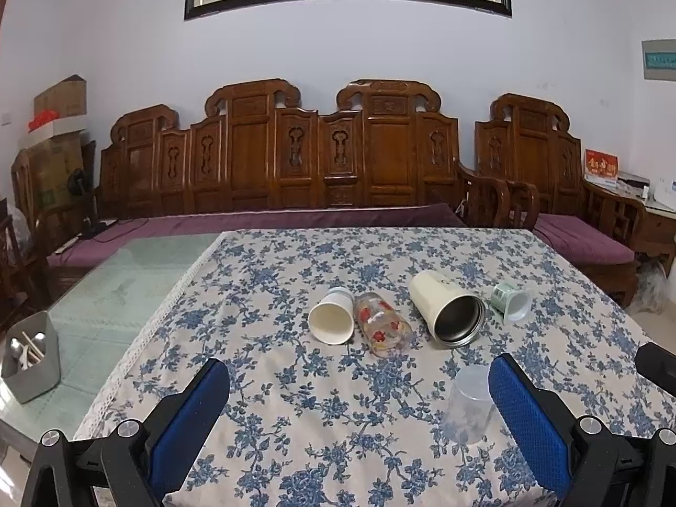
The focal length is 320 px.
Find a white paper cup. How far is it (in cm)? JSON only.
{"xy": [330, 319], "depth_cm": 47.6}
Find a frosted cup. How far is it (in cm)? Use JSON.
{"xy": [470, 402], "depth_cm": 28.9}
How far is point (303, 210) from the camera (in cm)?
148.5
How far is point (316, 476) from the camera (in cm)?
28.4
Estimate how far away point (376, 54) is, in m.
1.365
